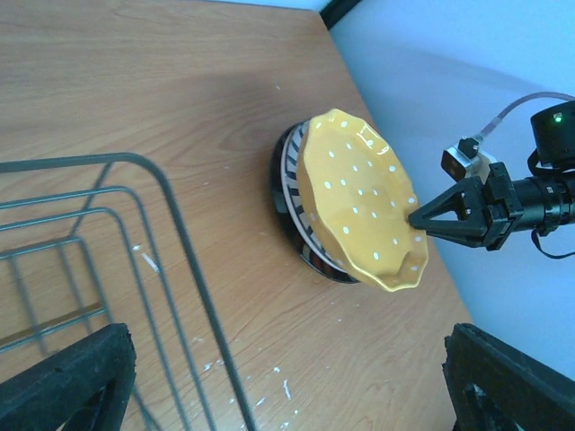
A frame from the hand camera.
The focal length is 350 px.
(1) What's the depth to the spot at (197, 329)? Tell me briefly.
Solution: The depth of the spot at (197, 329) is 32 cm.
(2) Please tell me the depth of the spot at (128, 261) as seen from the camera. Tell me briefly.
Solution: The depth at the spot at (128, 261) is 30 cm.
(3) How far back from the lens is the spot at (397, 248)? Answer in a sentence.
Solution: The spot at (397, 248) lies at roughly 38 cm from the camera.
